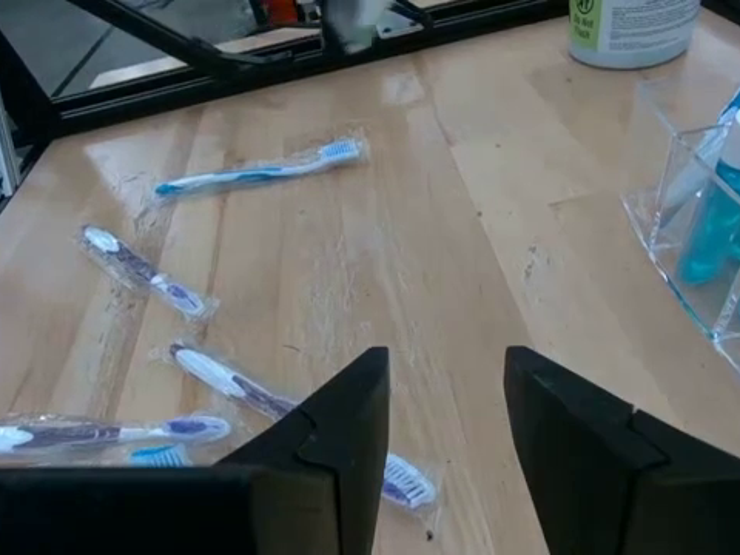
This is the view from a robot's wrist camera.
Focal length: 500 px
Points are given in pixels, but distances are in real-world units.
So how far is the spot at pixel 454,347 from the spot at pixel 666,147?
Answer: 229 millimeters.
Of the two, the spot at pixel 142,242 and the spot at pixel 272,125, which one is farther back?
Answer: The spot at pixel 272,125.
Find which of the spot at pixel 666,147 and the spot at pixel 454,347 lies farther from the camera.
Answer: The spot at pixel 666,147.
Depth reading at the spot at pixel 39,327?
Answer: 357 millimeters.
depth of the spot at pixel 309,289
Answer: 325 millimeters.
Find the distance between the spot at pixel 645,198 and the camera.
Answer: 316 millimeters.
How far off is the spot at pixel 272,125 from the spot at pixel 142,242?
Answer: 174 millimeters.
